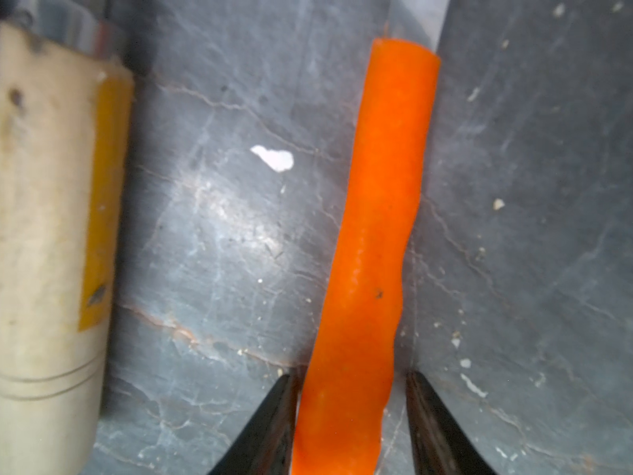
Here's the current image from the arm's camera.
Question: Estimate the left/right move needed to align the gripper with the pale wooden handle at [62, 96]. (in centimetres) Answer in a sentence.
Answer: The lateral shift required before the jaws line up with the pale wooden handle at [62, 96] is 5.9 centimetres to the left.

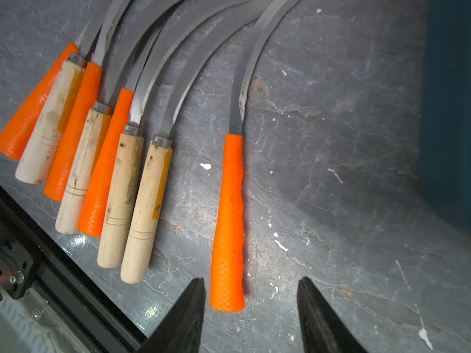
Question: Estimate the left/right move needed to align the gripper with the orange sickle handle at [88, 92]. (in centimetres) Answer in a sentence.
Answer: The lateral shift required before the jaws line up with the orange sickle handle at [88, 92] is 17.1 centimetres to the left.

